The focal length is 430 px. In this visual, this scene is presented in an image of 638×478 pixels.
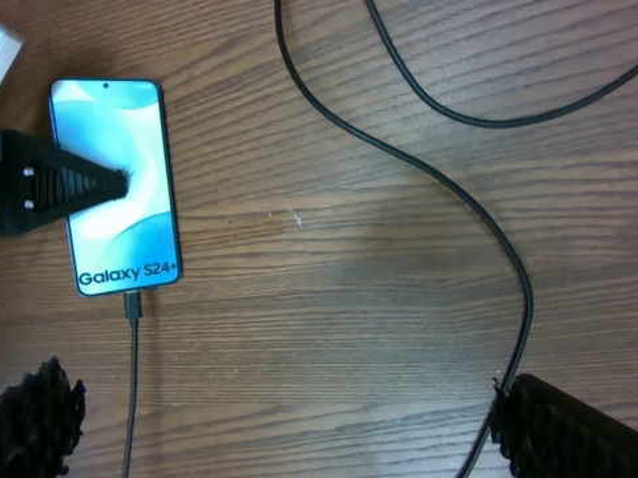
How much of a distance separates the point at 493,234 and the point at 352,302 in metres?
0.107

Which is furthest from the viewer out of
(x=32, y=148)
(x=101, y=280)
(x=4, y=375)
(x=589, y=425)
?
(x=4, y=375)

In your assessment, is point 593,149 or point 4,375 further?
point 4,375

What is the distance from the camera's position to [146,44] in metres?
0.324

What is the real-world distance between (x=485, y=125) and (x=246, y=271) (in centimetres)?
19.7

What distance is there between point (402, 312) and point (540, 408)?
0.226 m

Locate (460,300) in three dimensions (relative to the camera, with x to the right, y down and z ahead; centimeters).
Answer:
(9.7, 4.3, 30.1)

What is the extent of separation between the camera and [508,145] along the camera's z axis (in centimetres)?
28.0

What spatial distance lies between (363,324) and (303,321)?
45 mm

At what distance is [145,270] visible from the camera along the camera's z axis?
33.1cm

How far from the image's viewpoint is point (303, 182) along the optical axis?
31.2 centimetres

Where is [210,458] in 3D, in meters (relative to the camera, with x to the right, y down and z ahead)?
(-0.093, 0.189, 0.365)

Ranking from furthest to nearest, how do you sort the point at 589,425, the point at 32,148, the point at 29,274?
the point at 29,274 > the point at 32,148 > the point at 589,425

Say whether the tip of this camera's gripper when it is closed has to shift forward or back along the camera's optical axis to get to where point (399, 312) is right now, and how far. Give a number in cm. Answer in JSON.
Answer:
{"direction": "forward", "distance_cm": 21.6}

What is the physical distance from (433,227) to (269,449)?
22.3 cm

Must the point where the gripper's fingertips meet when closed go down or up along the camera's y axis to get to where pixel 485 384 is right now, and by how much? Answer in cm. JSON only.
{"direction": "down", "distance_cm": 6.7}

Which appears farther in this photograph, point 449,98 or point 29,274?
point 29,274

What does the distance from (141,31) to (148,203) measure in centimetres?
13.3

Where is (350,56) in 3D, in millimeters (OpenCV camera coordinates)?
(21, -124, 293)

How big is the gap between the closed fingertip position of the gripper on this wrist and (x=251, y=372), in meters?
0.264

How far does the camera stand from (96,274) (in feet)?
1.058

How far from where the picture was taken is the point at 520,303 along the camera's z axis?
293mm

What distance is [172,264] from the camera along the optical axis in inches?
13.23

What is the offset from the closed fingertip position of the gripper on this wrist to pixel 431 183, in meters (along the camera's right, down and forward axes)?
(0.080, -0.072, 0.199)

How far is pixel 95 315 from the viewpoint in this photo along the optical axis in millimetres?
369

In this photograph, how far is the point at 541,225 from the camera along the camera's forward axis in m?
0.283

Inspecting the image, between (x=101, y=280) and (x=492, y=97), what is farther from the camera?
(x=101, y=280)
